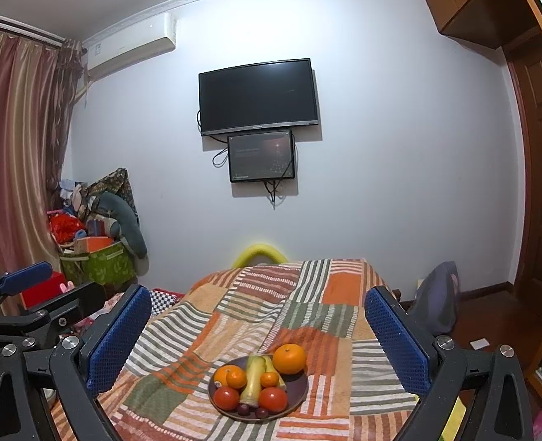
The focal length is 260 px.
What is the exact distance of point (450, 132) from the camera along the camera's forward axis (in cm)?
135.1

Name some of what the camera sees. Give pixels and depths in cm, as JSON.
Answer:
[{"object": "pale green-yellow long fruit", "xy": [252, 382], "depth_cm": 39.7}, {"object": "striped patchwork cloth", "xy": [347, 382], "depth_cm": 40.8}]

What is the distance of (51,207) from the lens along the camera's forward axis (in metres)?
1.515

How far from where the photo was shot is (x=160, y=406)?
35.4 centimetres

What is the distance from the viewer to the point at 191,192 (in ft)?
5.411

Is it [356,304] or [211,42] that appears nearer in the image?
[356,304]

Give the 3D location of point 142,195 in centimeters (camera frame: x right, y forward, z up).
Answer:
(-93.4, 169.9, 17.9)

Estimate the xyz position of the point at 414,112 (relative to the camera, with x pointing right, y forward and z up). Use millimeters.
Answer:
(942, 1371, 695)

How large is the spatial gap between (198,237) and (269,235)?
489 mm

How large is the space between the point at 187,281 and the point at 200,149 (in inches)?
36.81

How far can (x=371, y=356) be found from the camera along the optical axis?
0.481 meters

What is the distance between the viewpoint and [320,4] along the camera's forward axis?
130.3 cm

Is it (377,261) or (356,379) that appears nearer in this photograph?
(356,379)

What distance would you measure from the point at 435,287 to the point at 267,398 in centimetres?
140.3

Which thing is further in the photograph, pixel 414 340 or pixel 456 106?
pixel 456 106

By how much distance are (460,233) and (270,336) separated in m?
1.612

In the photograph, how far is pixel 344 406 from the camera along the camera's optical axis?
36.2 centimetres

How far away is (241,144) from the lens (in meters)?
1.476
